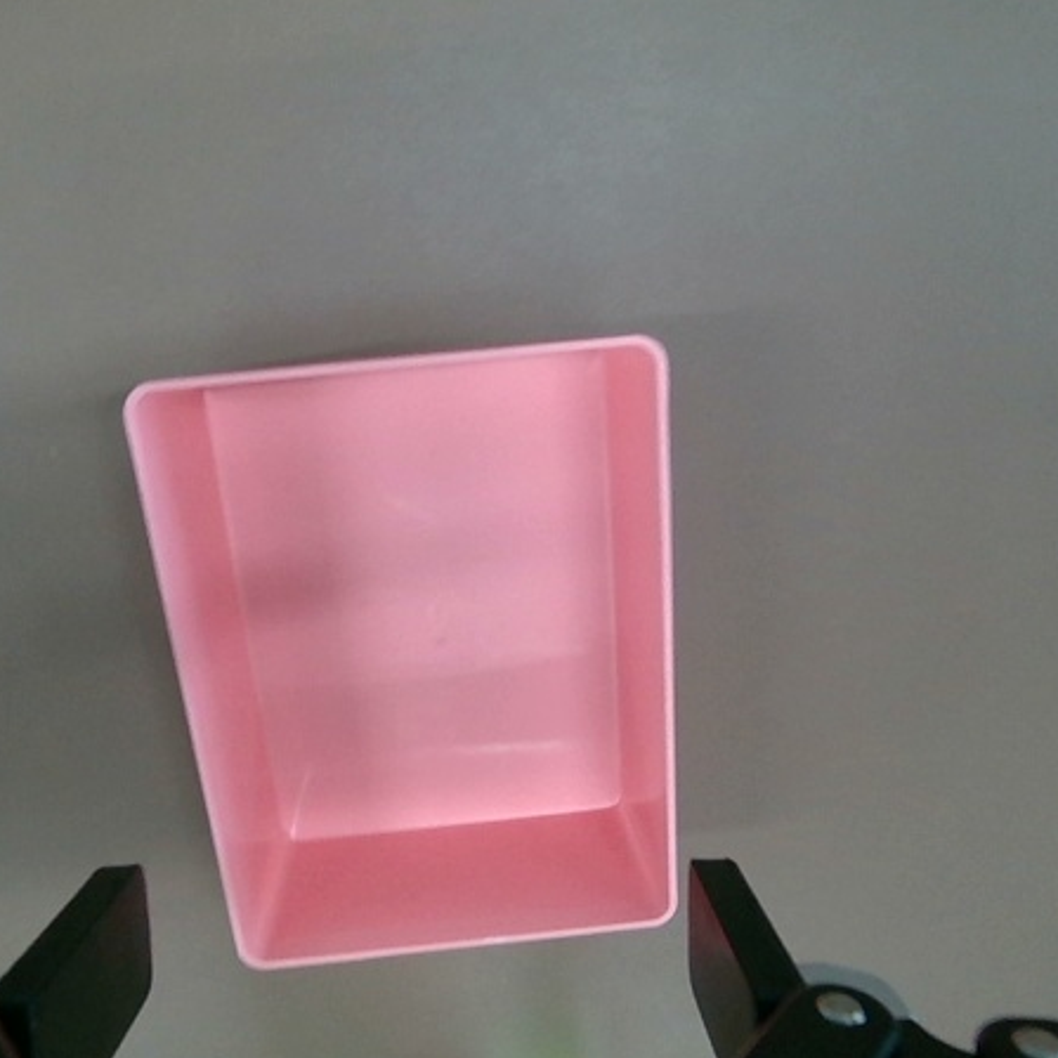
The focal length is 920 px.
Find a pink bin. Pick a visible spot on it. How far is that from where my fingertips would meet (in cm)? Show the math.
Where the fingertips would meet: pixel (419, 877), depth ~ 16.4 cm
Pink bin: pixel (414, 551), depth ~ 52.9 cm
Forward = object depth - fingertip depth = 52.9 - 16.4 = 36.5 cm
Right of the fingertips ~ -2.7 cm
Down from the fingertips ~ -5.6 cm
Total distance = sqrt(forward**2 + right**2 + down**2) = sqrt(36.5**2 + (-2.7)**2 + (-5.6)**2) = 37.0 cm
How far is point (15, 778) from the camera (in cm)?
56.3
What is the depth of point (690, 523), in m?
0.532
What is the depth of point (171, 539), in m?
0.437
